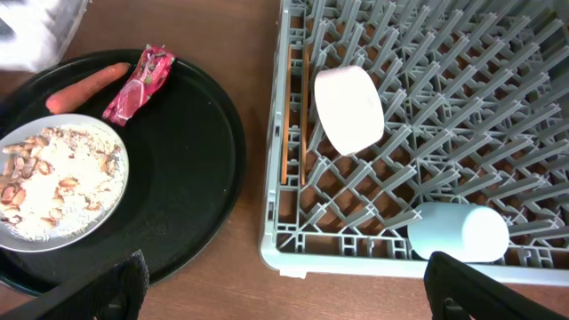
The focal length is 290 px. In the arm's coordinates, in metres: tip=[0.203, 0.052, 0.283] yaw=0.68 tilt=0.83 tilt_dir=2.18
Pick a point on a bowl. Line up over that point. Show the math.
Bowl: pixel (66, 119)
Going straight down, the gripper lands at: (265, 275)
Error right in the picture ≈ -0.289 m
Error up in the picture ≈ 0.200 m
Picture right, in the arm's axes = (cos(yaw), sin(yaw)) = (cos(0.68), sin(0.68)) = (0.778, 0.629)
Picture up, in the arm's axes = (-sin(yaw), cos(yaw)) = (-0.629, 0.778)
Move = error right * picture right + error up * picture up = -0.289 * (0.778, 0.629) + 0.200 * (-0.629, 0.778) = (-0.351, -0.026) m
New position = tip + move = (0.203, 0.052) + (-0.351, -0.026) = (-0.148, 0.026) m
Length of the move = sqrt((-0.351)^2 + (-0.026)^2) = 0.352 m
Lined up to begin with (within 0.02 m)? 0.352 >= 0.02, so no
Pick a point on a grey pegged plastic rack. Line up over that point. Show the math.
Grey pegged plastic rack: pixel (460, 111)
Going straight down, the gripper lands at: (265, 275)
Error right in the picture ≈ 0.282 m
Error up in the picture ≈ 0.228 m
Picture right, in the arm's axes = (cos(yaw), sin(yaw)) = (cos(0.68), sin(0.68)) = (0.778, 0.629)
Picture up, in the arm's axes = (-sin(yaw), cos(yaw)) = (-0.629, 0.778)
Move = error right * picture right + error up * picture up = 0.282 * (0.778, 0.629) + 0.228 * (-0.629, 0.778) = (0.076, 0.355) m
New position = tip + move = (0.203, 0.052) + (0.076, 0.355) = (0.279, 0.407) m
Length of the move = sqrt(0.076^2 + 0.355^2) = 0.363 m
Lined up to begin with (within 0.02 m)? 0.363 >= 0.02, so no
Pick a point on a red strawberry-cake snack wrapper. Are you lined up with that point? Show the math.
Red strawberry-cake snack wrapper: pixel (147, 79)
Going straight down, the gripper lands at: (265, 275)
Error right in the picture ≈ -0.188 m
Error up in the picture ≈ 0.273 m
Picture right, in the arm's axes = (cos(yaw), sin(yaw)) = (cos(0.68), sin(0.68)) = (0.778, 0.629)
Picture up, in the arm's axes = (-sin(yaw), cos(yaw)) = (-0.629, 0.778)
Move = error right * picture right + error up * picture up = -0.188 * (0.778, 0.629) + 0.273 * (-0.629, 0.778) = (-0.318, 0.094) m
New position = tip + move = (0.203, 0.052) + (-0.318, 0.094) = (-0.115, 0.146) m
Length of the move = sqrt((-0.318)^2 + 0.094^2) = 0.332 m
Lined up (within 0.02 m)? 0.332 >= 0.02, so no
